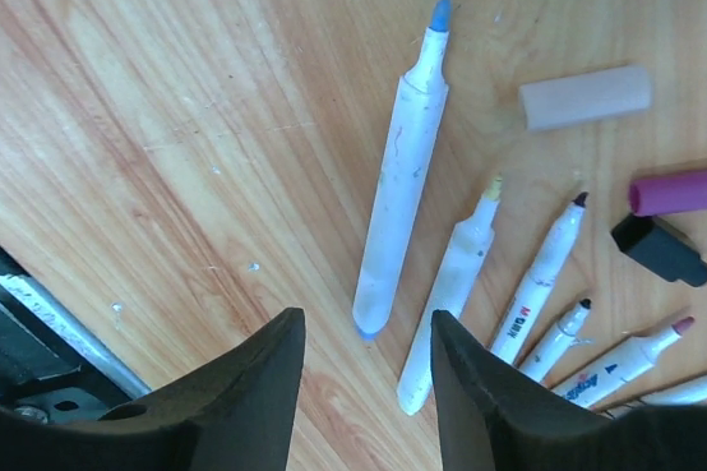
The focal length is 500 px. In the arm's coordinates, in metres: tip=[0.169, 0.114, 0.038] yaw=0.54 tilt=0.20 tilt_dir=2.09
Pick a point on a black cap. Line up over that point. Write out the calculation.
Black cap: pixel (648, 241)
Spot straight below the gripper: (368, 283)
Error right in the picture ≈ 0.085 m
Error up in the picture ≈ 0.020 m
Picture right, in the arm's axes = (cos(yaw), sin(yaw)) = (cos(0.54), sin(0.54)) = (0.858, 0.514)
Picture up, in the arm's axes = (-sin(yaw), cos(yaw)) = (-0.514, 0.858)
Move = error right · picture right + error up · picture up = 0.085 · (0.858, 0.514) + 0.020 · (-0.514, 0.858) = (0.063, 0.061) m
Target = tip + move = (0.169, 0.114) + (0.063, 0.061) = (0.232, 0.175) m
Length of the move = √(0.063² + 0.061²) = 0.088 m
Already lined up (within 0.02 m)? 0.088 ≥ 0.02, so no
